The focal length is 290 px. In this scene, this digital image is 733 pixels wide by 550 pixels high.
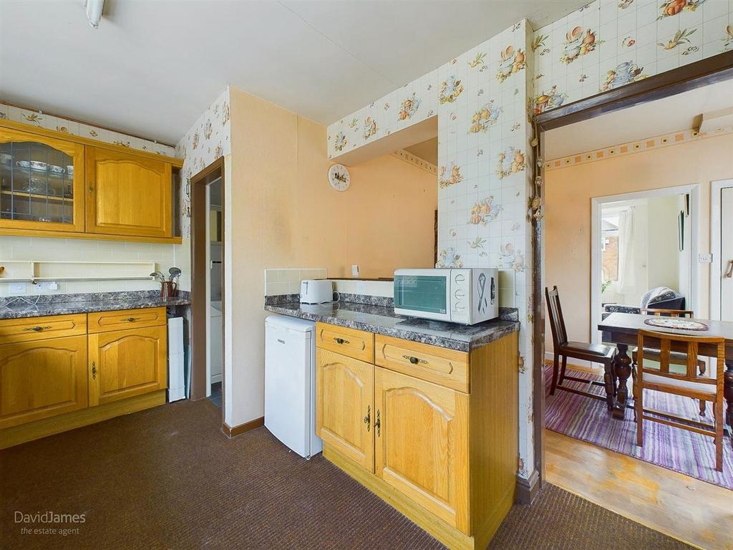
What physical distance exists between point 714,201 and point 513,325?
115 inches

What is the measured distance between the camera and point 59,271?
2.41m

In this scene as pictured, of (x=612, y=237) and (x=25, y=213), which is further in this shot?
(x=612, y=237)

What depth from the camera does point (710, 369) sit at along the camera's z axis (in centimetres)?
273

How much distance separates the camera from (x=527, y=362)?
152 cm

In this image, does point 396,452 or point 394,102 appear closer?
point 396,452

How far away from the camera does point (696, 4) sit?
45.8 inches

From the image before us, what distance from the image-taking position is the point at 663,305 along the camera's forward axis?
11.7 feet

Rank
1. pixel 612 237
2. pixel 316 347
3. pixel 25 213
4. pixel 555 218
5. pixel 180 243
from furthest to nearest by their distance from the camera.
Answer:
pixel 612 237, pixel 555 218, pixel 180 243, pixel 25 213, pixel 316 347

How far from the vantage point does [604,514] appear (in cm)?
141

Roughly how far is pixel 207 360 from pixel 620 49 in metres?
3.51

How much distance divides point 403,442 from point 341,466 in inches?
24.6

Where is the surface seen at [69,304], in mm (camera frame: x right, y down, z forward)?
(-2374, 237, 2342)

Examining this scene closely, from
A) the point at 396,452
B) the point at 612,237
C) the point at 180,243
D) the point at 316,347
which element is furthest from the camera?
the point at 612,237

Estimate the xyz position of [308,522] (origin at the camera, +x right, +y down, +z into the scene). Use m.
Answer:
(-0.27, 1.15, 1.37)

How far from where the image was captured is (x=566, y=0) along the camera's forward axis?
136 centimetres

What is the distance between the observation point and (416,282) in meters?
1.46

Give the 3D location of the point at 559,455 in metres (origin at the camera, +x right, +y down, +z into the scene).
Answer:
(1.24, 1.16, 1.88)

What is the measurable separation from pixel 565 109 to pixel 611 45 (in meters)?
0.29

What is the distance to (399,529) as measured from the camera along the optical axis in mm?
1334

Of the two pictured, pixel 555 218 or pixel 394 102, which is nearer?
pixel 394 102

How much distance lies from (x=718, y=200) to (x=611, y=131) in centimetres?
112

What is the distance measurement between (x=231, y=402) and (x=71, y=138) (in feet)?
7.60
